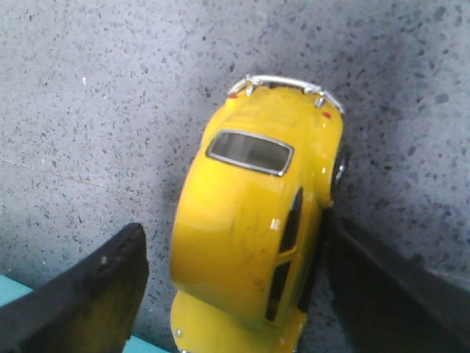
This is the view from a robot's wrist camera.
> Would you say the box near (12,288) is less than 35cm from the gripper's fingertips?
Yes
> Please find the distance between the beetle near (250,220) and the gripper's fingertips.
About 0.024m from the beetle near (250,220).
